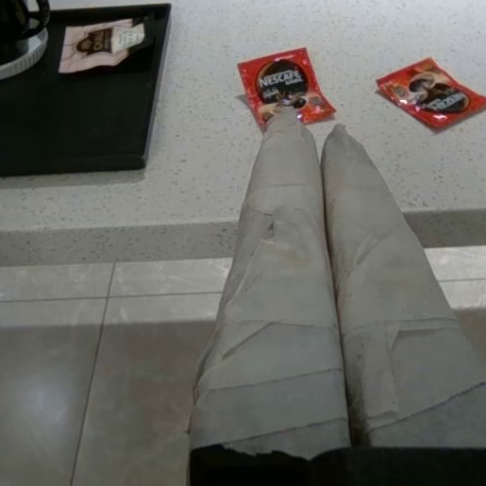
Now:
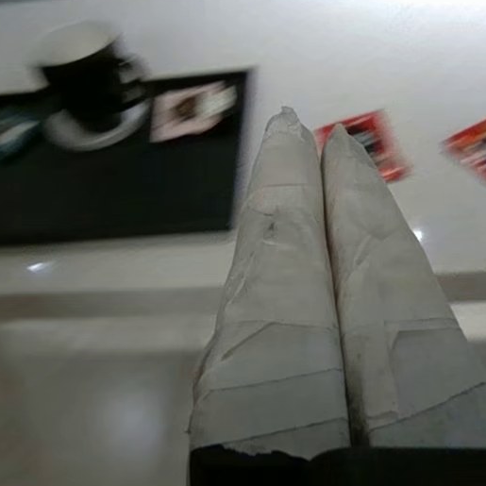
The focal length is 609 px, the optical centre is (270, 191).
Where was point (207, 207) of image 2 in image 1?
[116, 144]
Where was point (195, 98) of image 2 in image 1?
[108, 31]
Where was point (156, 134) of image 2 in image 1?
[64, 65]
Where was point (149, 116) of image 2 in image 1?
[54, 47]
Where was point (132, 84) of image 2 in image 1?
[35, 13]
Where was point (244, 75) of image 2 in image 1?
[163, 12]
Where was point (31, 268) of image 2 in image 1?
out of view
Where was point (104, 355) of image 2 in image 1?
[7, 331]
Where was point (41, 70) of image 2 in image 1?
out of view
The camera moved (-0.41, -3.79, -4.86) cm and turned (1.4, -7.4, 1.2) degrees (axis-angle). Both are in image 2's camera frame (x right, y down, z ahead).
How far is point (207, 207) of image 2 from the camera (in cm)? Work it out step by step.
In image 1: (116, 144)
Lens distortion: small
Corrected for the turn = (116, 144) rotated by (-1.4, 7.4, -1.2) degrees = (197, 162)
Shift in y = 162 - 207 = -45 px
Pixels from centre = 162 - 191 = -29 px
Depth = (focal length × move down - pixels from centre × move ahead) / shift = (609 × (-3.79) - (-29) × (-4.86)) / (-45) = (-2308.11 - 140.94) / (-45) = -2449.05 / (-45) = 54.4 cm
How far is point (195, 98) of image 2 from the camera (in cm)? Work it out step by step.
In image 1: (108, 31)
Lens distortion: small
Corrected for the turn = (108, 31) rotated by (-1.4, 7.4, -1.2) degrees = (188, 53)
Shift in y = 53 - 98 = -45 px
Pixels from centre = 53 - 191 = -138 px
Depth = (focal length × move down - pixels from centre × move ahead) / shift = (609 × (-3.79) - (-138) × (-4.86)) / (-45) = (-2308.11 - 670.68) / (-45) = -2978.79 / (-45) = 66.2 cm
